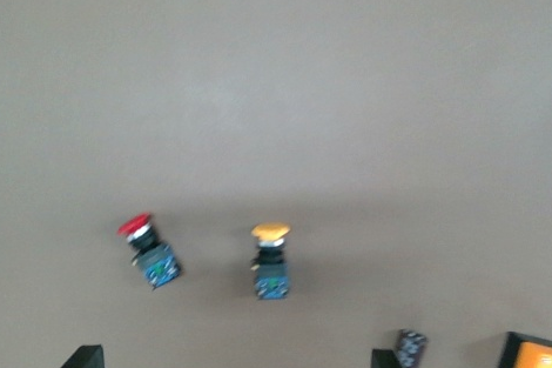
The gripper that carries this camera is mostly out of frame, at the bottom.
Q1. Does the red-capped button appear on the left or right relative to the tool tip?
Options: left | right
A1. left

